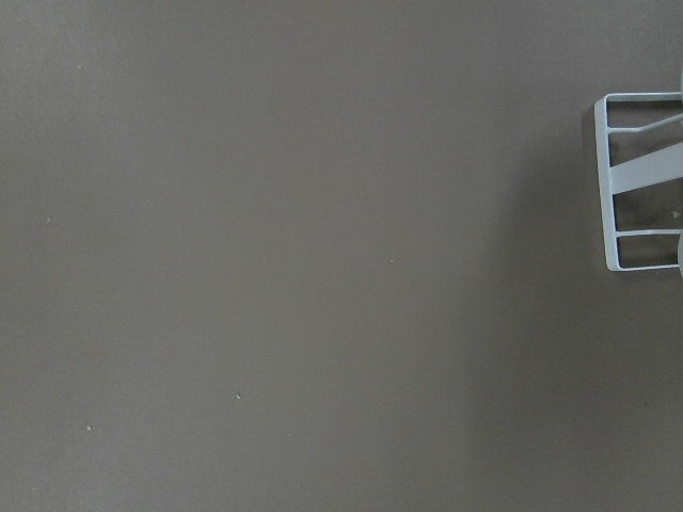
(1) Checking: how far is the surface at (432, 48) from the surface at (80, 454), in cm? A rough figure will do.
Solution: 40 cm
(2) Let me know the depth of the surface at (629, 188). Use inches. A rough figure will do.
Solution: 14 in
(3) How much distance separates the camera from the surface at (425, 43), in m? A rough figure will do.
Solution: 0.38 m
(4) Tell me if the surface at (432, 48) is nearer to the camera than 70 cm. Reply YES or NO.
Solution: YES
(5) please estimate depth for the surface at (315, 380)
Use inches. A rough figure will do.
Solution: 14 in
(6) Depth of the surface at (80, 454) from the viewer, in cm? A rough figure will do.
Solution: 36 cm
